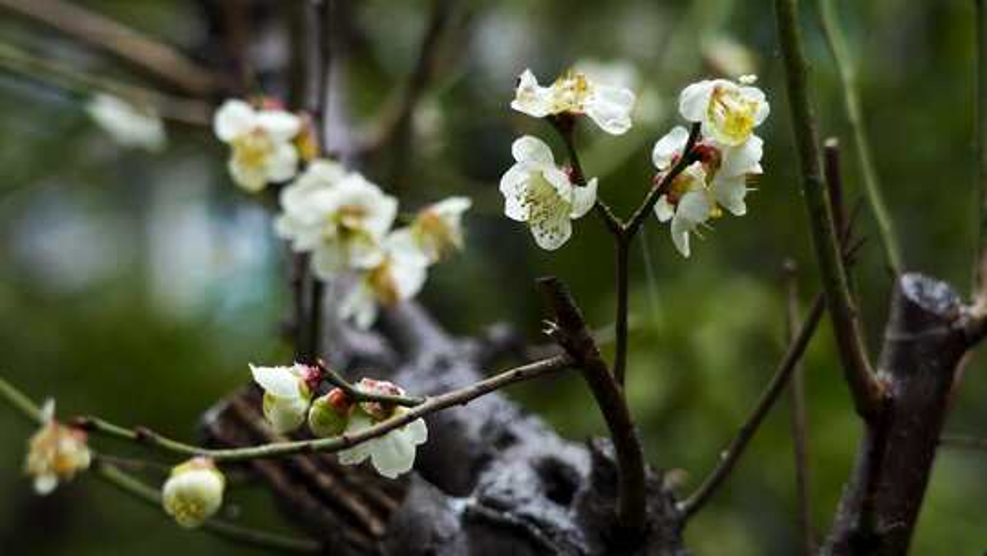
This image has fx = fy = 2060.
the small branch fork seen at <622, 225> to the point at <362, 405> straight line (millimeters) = 77
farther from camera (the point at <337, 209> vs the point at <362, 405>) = point at <337, 209>
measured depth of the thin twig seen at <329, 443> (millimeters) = 481
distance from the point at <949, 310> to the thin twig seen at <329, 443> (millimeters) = 180
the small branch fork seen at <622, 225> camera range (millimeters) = 500
